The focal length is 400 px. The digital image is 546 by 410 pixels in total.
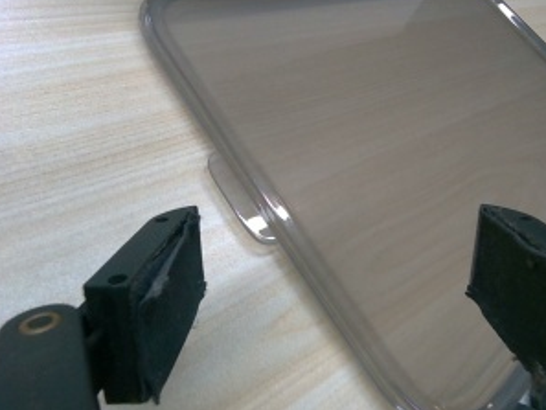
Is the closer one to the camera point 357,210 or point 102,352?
point 102,352

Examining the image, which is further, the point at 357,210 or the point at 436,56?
the point at 436,56

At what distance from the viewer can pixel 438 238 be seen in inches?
7.14

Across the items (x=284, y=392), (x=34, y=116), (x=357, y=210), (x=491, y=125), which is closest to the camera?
(x=284, y=392)

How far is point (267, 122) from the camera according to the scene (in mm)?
184

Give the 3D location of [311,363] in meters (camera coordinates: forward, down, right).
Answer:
(0.136, 0.054, 0.013)

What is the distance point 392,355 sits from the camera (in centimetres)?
14.6

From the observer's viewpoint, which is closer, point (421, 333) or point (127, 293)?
point (127, 293)

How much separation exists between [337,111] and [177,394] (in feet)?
0.479

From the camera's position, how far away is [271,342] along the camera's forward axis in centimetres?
13.5

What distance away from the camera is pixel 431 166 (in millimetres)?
205

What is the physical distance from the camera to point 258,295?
0.142 metres

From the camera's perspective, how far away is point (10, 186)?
0.445 ft

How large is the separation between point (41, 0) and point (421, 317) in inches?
8.22

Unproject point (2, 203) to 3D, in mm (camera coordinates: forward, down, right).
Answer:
(132, -1, -85)

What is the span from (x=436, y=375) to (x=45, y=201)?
0.152 meters

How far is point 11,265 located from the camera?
0.408ft

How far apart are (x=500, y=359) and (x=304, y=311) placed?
0.089m

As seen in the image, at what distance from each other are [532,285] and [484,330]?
107 mm

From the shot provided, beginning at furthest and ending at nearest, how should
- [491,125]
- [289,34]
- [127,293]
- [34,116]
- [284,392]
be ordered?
[491,125], [289,34], [34,116], [284,392], [127,293]

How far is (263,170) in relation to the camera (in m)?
0.170

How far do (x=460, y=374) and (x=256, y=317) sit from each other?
0.277 ft

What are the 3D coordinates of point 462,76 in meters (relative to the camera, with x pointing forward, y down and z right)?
(0.262, -0.089, 0.130)
